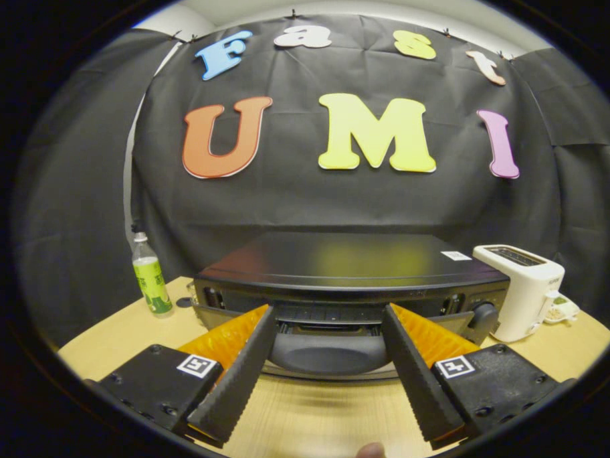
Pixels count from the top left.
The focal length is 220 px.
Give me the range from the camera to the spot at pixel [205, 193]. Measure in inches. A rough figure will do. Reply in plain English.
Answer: The spot at pixel [205, 193] sits 23 inches from the camera.
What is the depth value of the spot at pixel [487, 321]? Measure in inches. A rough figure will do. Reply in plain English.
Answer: The photo places the spot at pixel [487, 321] at a depth of 5 inches.
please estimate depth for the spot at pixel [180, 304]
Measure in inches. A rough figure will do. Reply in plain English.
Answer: In camera coordinates, the spot at pixel [180, 304] has a depth of 17 inches.
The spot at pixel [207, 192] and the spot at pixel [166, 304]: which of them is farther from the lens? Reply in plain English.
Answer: Out of the spot at pixel [207, 192] and the spot at pixel [166, 304], the one further from the camera is the spot at pixel [207, 192].
